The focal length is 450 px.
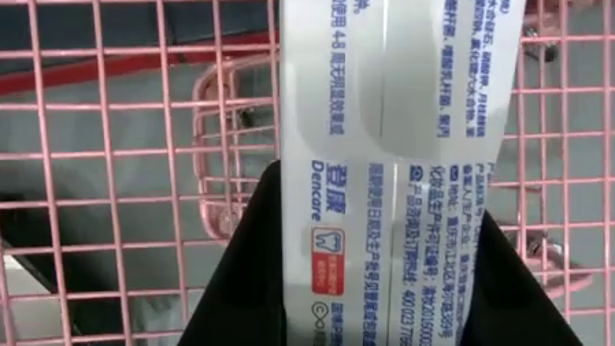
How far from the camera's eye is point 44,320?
620 millimetres

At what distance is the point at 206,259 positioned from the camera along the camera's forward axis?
83.7 cm

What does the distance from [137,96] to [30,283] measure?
1.106 feet

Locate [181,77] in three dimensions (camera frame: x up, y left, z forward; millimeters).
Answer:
(157, 210, 763)

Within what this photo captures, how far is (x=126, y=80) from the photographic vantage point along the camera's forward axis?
2.481 feet

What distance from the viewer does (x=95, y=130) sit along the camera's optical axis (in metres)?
0.803

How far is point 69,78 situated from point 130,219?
25.7 centimetres

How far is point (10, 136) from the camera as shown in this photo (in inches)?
31.95

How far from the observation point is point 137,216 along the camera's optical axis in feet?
2.685

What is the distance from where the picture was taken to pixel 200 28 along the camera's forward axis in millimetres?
697

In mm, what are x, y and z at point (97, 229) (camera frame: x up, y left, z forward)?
(-104, 383, 833)

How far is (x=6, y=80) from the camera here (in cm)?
70.7

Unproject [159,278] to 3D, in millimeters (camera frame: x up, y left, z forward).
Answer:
(-196, 273, 834)

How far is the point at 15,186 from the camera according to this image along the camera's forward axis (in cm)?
82.6
